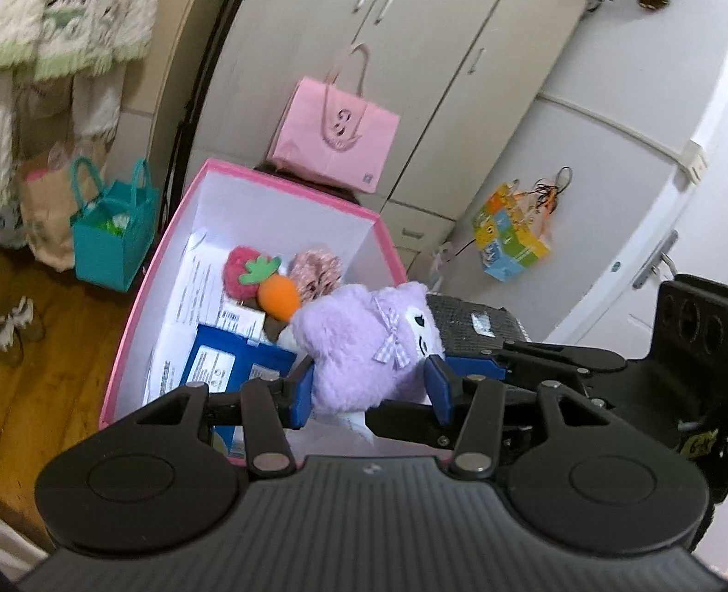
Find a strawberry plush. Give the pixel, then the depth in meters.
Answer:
(253, 273), 0.321 meters

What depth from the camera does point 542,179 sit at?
986 millimetres

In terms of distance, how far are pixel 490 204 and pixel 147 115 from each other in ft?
3.809

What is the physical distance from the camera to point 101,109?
2.203 feet

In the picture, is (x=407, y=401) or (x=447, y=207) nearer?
(x=407, y=401)

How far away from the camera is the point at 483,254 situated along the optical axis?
40.56 inches

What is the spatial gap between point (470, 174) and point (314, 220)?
3.353 feet

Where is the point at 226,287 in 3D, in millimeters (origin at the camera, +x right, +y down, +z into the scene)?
(-136, -8, 321)

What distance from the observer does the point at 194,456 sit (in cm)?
5.9

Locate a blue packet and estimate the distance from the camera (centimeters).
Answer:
[227,366], 24.6 centimeters

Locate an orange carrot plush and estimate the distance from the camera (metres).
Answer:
(278,296), 0.309 metres

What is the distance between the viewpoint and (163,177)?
1024 millimetres

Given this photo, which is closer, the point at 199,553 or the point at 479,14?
the point at 199,553

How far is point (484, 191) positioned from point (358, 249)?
1040 mm

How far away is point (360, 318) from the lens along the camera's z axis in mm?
148

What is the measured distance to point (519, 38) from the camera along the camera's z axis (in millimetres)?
839

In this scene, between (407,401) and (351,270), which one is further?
(351,270)

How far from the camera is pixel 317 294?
356mm

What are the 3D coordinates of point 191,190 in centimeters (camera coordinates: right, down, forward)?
(-16.2, -9.7, 28.2)

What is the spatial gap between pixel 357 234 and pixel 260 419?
0.325 metres
